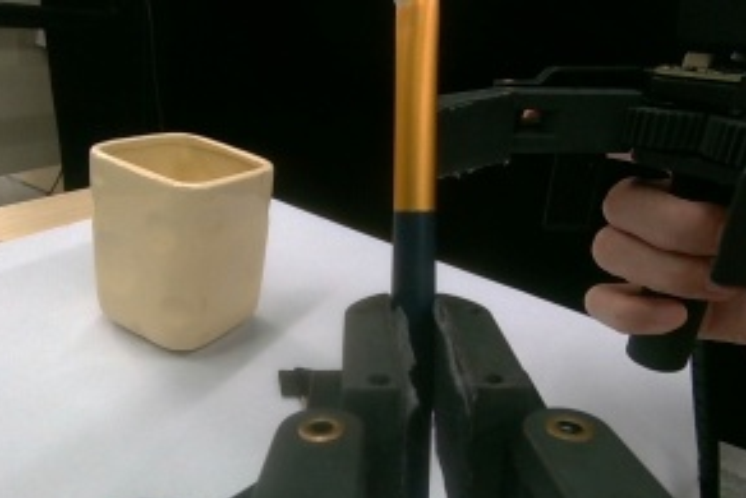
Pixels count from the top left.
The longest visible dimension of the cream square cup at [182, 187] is 13.8 cm.
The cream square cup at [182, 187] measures 9.7 cm across.
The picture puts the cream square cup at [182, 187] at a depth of 27.9 cm.
